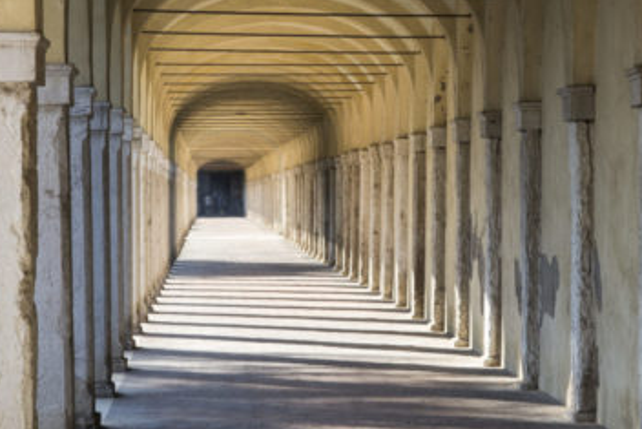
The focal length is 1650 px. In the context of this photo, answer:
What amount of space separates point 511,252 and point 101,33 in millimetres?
5554

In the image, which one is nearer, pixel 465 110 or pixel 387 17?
pixel 465 110

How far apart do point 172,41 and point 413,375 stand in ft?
48.5

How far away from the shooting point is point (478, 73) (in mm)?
21260

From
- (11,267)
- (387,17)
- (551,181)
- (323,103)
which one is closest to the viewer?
(11,267)

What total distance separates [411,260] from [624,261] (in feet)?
47.1

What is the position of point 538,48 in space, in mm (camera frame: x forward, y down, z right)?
(17290, -1747, 2294)

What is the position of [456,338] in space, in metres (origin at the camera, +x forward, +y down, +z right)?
(22.38, 1.69, 1.85)

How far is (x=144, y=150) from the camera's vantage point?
28.0 m

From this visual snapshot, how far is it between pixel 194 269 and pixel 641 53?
30422mm

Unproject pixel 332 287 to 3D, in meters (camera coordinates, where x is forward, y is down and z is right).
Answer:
(35.54, 1.57, 0.26)

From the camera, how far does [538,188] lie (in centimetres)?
1731

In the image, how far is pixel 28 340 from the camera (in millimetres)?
8873

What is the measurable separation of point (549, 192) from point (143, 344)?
7288 millimetres

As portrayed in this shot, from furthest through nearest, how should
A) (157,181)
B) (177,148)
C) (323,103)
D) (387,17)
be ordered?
(177,148)
(323,103)
(157,181)
(387,17)

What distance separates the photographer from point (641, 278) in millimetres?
12304

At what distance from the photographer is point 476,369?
62.7ft

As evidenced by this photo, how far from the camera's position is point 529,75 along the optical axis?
56.9 feet

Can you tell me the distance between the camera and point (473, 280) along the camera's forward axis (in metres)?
21.6

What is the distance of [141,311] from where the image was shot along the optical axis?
81.6 ft

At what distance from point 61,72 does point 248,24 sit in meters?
20.2

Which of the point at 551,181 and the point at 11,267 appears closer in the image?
the point at 11,267

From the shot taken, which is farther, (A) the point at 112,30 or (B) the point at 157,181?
(B) the point at 157,181
